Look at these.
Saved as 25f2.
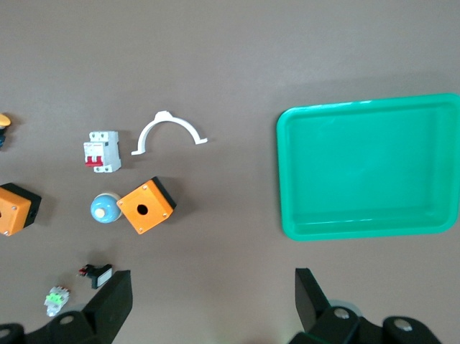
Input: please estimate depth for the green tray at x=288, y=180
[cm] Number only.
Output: 52.9
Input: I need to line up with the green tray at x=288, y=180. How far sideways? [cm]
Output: right by 12.1
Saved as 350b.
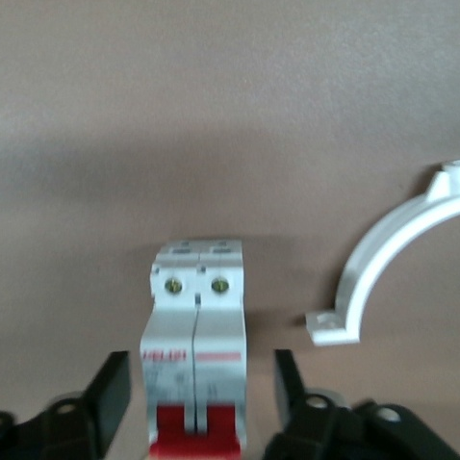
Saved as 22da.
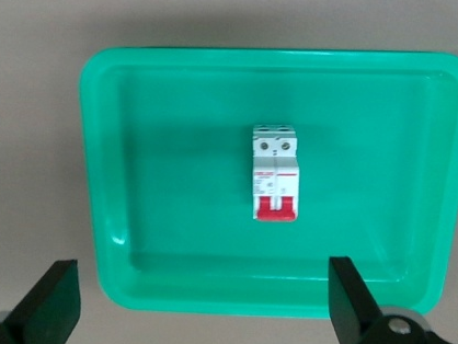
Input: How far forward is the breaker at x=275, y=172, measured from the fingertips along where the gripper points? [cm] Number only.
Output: 16.7
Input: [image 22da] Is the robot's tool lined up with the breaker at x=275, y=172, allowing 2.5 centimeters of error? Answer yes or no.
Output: No.
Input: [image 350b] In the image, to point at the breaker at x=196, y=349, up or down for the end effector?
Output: up
